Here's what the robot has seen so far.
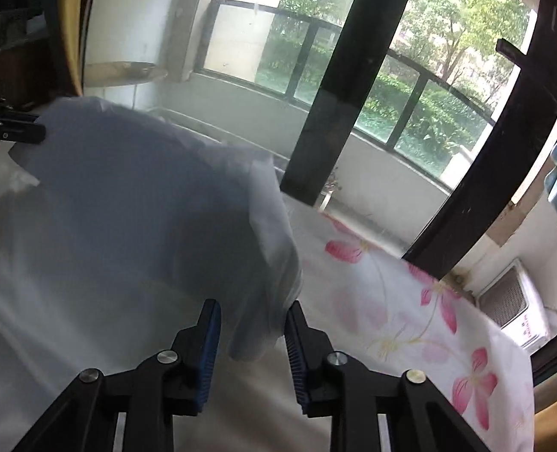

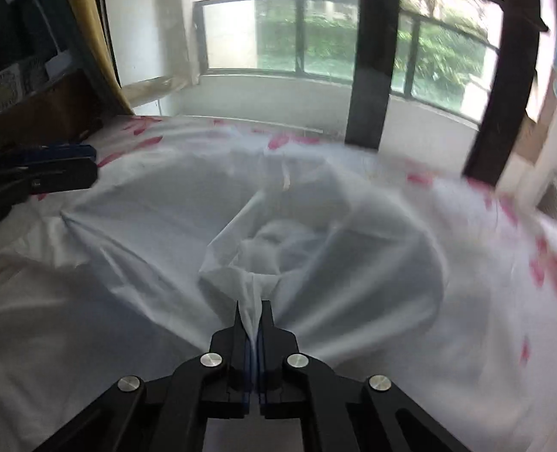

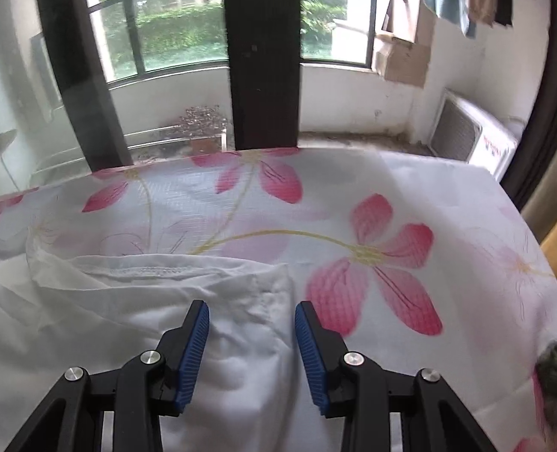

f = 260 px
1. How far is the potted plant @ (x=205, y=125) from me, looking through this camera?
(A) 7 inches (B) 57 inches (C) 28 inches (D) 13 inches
(B)
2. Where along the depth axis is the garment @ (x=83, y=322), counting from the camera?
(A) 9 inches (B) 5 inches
(B)
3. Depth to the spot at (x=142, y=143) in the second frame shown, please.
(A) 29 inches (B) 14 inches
(B)
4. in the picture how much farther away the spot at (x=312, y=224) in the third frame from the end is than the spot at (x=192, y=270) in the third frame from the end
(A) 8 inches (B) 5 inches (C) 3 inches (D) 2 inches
(B)
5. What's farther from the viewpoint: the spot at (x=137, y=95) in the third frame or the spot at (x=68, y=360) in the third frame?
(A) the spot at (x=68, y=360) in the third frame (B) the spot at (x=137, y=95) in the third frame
(B)
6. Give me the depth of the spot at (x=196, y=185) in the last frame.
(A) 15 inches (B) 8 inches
(B)
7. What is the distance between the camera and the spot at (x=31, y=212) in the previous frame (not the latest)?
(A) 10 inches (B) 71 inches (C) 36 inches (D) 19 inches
(A)
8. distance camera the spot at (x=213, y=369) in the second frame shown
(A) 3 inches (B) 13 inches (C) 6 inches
(A)
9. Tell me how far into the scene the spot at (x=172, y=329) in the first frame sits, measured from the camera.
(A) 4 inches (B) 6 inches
(B)
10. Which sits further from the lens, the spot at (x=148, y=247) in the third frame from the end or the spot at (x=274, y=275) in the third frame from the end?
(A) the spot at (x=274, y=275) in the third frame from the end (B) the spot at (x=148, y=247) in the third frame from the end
(B)
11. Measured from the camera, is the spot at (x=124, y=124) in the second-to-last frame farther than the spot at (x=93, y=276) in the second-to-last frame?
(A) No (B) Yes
(B)
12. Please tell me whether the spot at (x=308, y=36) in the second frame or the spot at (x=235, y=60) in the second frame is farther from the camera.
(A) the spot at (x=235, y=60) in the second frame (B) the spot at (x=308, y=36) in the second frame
(A)
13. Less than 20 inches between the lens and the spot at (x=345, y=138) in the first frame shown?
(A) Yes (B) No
(A)
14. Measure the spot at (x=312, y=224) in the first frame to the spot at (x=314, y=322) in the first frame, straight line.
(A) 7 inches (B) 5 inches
(B)
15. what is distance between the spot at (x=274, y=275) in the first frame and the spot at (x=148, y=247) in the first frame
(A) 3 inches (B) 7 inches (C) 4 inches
(C)
